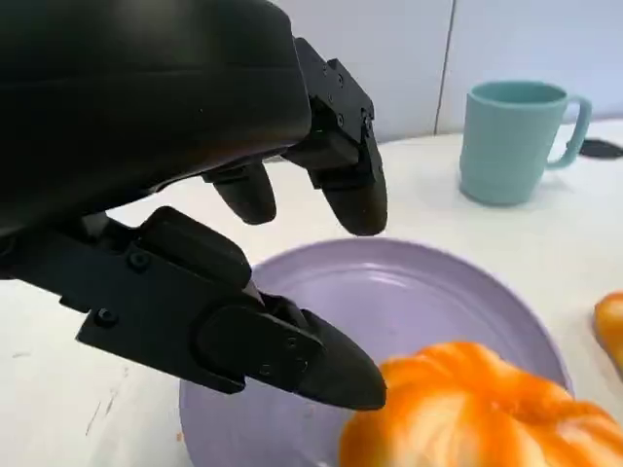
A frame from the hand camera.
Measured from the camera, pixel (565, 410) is 14.8cm away.
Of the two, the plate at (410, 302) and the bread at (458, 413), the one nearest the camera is the bread.
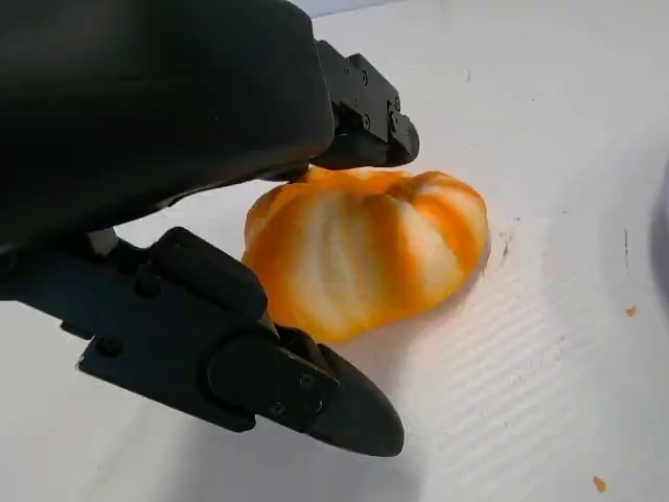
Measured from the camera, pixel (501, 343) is 15.5cm away.
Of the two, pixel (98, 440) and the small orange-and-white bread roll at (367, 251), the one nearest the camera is the small orange-and-white bread roll at (367, 251).
